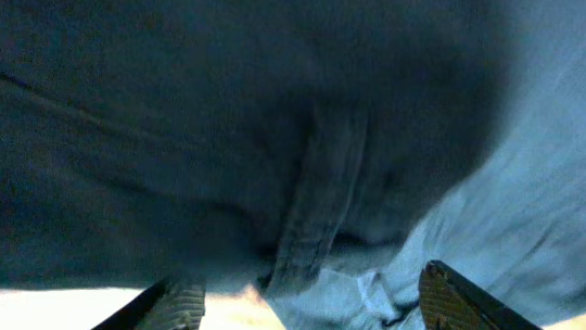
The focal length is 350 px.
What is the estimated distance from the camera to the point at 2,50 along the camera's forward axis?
0.287 feet

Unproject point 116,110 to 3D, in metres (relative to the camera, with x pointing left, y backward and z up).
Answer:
(0.051, -0.104, 0.016)

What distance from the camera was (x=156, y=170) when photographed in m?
0.115

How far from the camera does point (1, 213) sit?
0.331ft

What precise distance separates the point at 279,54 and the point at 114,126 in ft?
0.177

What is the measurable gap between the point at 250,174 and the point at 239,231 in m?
0.023

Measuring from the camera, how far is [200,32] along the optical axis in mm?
102

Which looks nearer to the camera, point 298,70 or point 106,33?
point 106,33

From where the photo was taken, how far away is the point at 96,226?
0.114 meters

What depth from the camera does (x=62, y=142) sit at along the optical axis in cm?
10.1

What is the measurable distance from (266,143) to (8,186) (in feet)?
0.244

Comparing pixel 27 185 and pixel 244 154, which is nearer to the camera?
pixel 27 185

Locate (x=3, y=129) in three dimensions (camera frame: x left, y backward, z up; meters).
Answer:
(0.074, -0.094, 0.009)

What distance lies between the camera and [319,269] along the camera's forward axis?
15.9cm

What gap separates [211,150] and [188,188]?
0.015 meters

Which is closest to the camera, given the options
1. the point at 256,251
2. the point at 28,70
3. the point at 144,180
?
the point at 28,70

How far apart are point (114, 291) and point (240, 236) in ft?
0.151

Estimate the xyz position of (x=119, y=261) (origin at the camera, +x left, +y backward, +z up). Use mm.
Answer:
(58, -121, -32)

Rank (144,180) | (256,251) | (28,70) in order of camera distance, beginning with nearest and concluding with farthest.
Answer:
(28,70) → (144,180) → (256,251)

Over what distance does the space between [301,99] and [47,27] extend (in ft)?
0.239

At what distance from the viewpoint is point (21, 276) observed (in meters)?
0.110

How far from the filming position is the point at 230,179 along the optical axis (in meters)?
0.127

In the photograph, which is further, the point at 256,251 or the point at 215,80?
the point at 256,251
